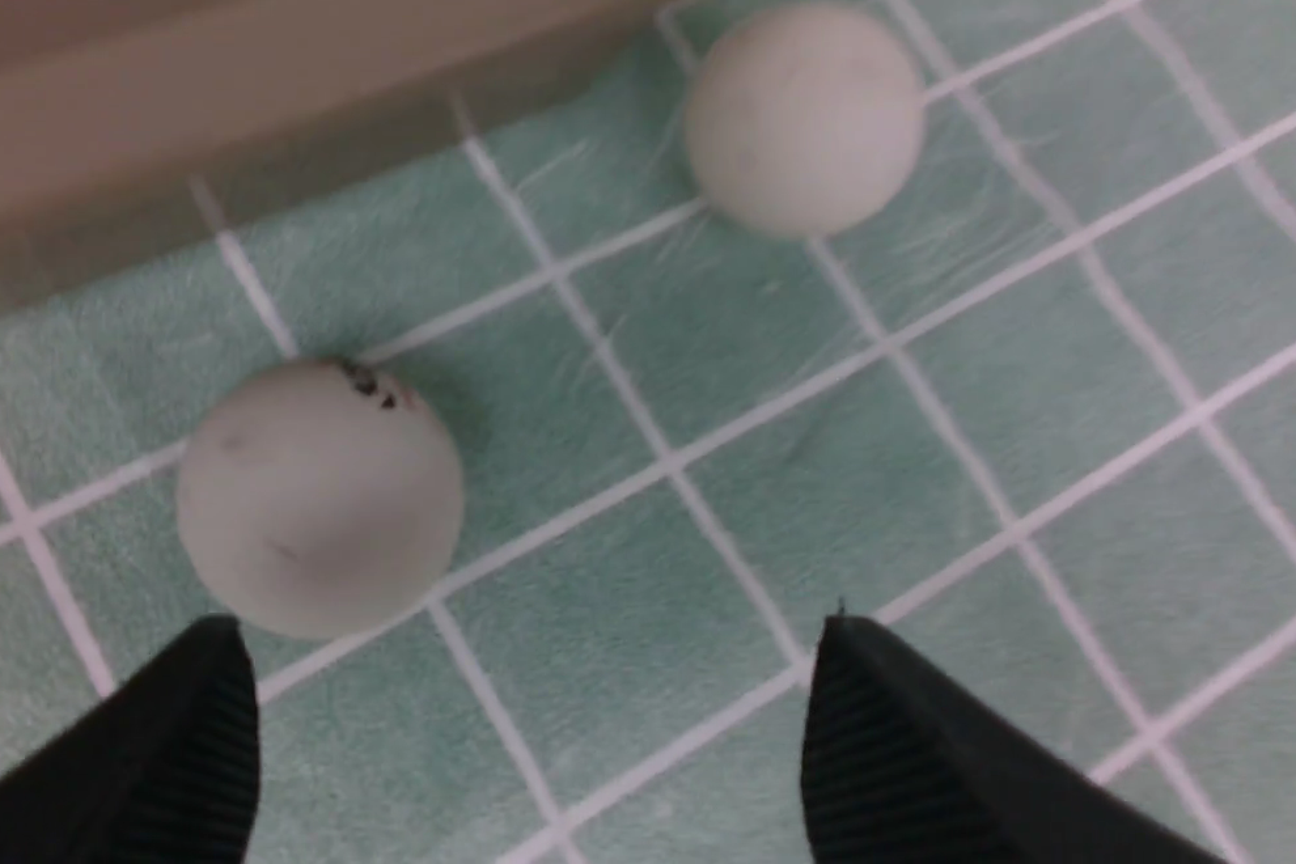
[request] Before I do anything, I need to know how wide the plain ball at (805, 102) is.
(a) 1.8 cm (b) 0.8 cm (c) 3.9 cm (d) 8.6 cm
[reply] (c) 3.9 cm
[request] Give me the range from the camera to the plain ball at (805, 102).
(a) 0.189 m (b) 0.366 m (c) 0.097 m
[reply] (a) 0.189 m
